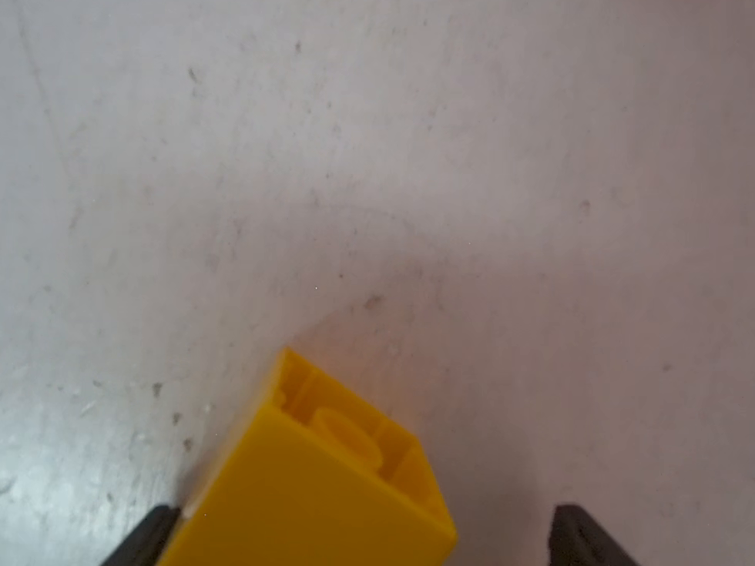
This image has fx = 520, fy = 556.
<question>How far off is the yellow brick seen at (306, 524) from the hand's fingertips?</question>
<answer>I'd put it at 30 mm.</answer>
